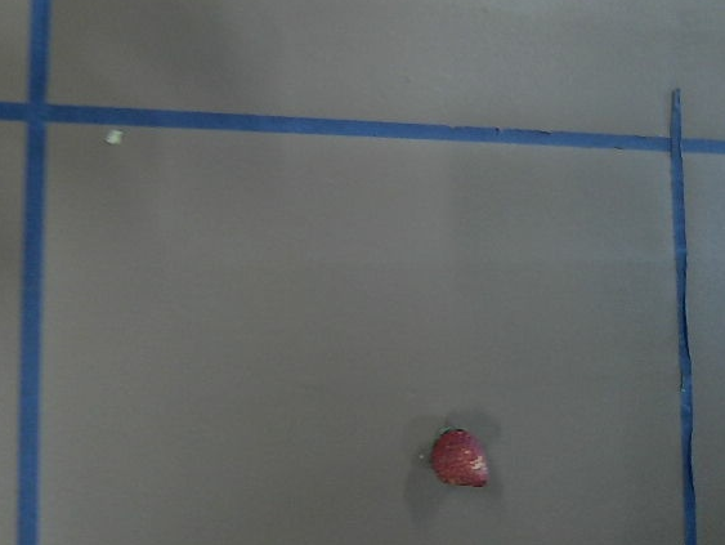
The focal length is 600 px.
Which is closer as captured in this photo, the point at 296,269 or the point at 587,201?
the point at 296,269

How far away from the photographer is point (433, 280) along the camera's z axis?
36.2 centimetres

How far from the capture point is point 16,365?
307mm

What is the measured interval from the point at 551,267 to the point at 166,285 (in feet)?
0.767

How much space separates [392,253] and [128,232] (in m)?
0.148

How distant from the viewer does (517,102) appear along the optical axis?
0.381 meters

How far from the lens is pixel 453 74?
37.2cm

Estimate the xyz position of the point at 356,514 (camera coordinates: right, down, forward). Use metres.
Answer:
(-0.004, 0.139, 0.344)

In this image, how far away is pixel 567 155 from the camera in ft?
1.273

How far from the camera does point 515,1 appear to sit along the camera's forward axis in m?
0.384

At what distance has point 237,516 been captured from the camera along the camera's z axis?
329 mm

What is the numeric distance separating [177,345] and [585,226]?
0.863ft

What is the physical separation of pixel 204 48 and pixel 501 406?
0.898ft

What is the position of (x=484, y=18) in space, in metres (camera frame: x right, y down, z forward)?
(0.077, -0.161, 0.379)

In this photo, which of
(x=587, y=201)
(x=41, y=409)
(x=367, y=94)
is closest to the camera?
(x=41, y=409)

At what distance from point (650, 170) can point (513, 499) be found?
0.234 meters

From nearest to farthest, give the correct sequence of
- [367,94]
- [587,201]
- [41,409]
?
[41,409] → [367,94] → [587,201]

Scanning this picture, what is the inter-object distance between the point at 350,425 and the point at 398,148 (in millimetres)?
166

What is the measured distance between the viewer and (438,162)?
36.7 centimetres

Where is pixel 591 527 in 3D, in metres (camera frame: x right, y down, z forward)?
(0.146, 0.162, 0.379)

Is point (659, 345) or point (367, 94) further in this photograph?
point (659, 345)

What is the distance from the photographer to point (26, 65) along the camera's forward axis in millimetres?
315

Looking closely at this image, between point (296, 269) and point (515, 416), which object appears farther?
point (515, 416)
